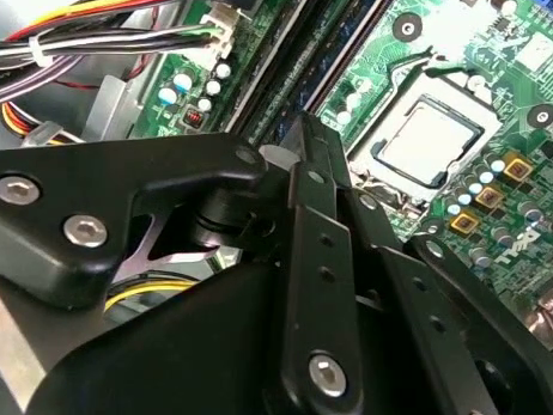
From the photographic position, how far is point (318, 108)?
0.674 ft

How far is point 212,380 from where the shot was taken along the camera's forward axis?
0.218 feet

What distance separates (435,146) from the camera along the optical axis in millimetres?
212

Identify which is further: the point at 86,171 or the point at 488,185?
the point at 488,185

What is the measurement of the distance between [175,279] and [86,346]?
17.5 centimetres

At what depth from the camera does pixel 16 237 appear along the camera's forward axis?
6.9 cm

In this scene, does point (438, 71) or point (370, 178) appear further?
point (370, 178)

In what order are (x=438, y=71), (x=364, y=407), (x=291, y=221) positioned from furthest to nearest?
(x=438, y=71) > (x=291, y=221) > (x=364, y=407)

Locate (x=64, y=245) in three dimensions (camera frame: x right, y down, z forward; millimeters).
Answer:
(-32, 6, 71)

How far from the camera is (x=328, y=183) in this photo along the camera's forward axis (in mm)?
124

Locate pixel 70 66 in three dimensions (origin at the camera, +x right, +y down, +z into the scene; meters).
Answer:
(-0.071, -0.048, 0.158)

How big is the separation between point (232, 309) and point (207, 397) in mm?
18

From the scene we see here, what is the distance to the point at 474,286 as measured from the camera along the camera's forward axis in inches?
4.59

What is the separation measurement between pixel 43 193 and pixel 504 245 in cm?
22.6

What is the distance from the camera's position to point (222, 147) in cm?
11.6

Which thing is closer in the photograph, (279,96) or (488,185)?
(279,96)

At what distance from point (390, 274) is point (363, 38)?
0.398ft

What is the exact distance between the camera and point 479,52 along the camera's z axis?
0.191 metres

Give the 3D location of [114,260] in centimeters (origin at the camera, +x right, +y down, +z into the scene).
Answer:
(-2.5, 0.8, 7.4)

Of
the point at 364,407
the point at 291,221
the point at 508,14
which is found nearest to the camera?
the point at 364,407

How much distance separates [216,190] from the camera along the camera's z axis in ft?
0.362

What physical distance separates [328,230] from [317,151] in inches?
1.93
